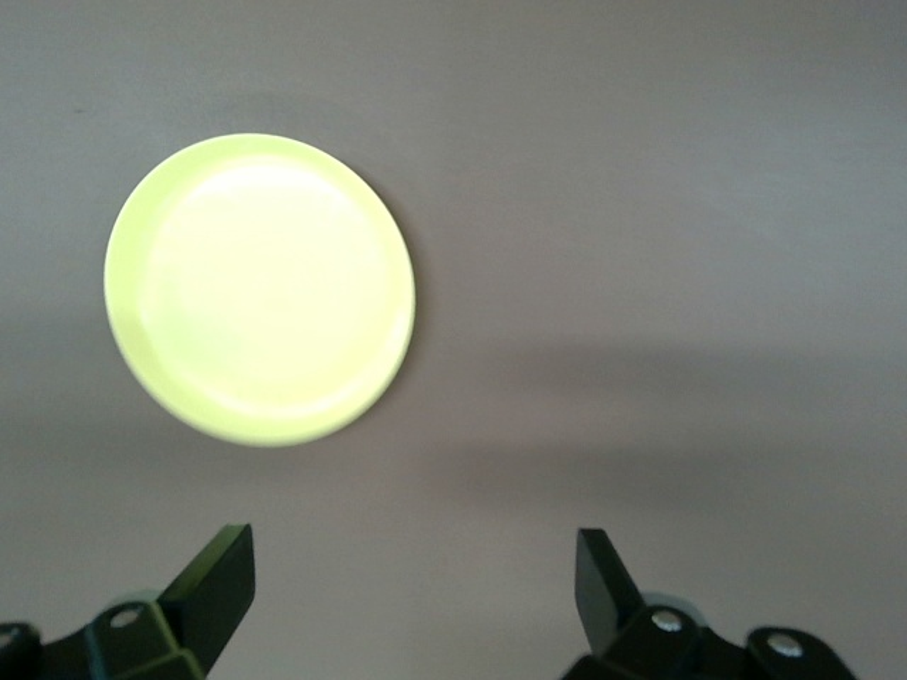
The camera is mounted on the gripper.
Input: What's the yellow plate's width?
Options: 109 millimeters | 187 millimeters
Output: 187 millimeters
Input: How far does the camera sit from the yellow plate?
Options: 672 millimeters | 341 millimeters | 88 millimeters | 173 millimeters
Output: 341 millimeters
